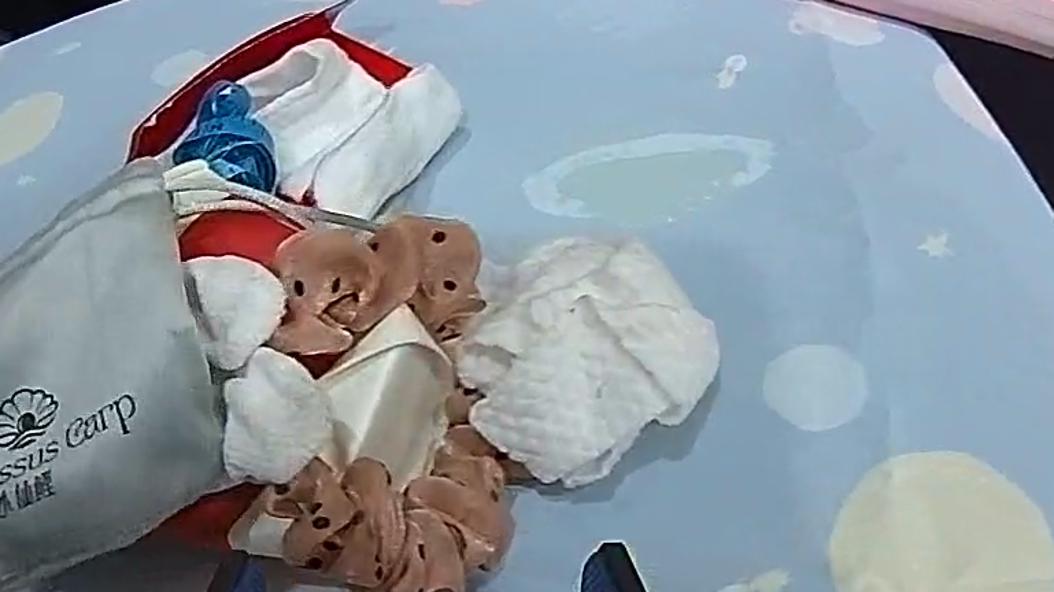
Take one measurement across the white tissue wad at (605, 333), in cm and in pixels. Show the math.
Actual size ≈ 5.2 cm
Edge pixels: (483, 434), (674, 278)
Size in the image = sqrt((674 - 483)^2 + (434 - 278)^2) = 247 px
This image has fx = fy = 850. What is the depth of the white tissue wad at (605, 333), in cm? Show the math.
Distance = focal length * actual size / size in the image = 850 * 5.2 / 247 = 17.9 cm
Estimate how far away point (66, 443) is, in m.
0.13
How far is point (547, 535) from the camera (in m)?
0.17
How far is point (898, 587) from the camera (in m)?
0.15
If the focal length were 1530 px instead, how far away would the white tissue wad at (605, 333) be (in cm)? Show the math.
Distance = focal length * actual size / size in the image = 1530 * 5.2 / 247 = 32.2 cm
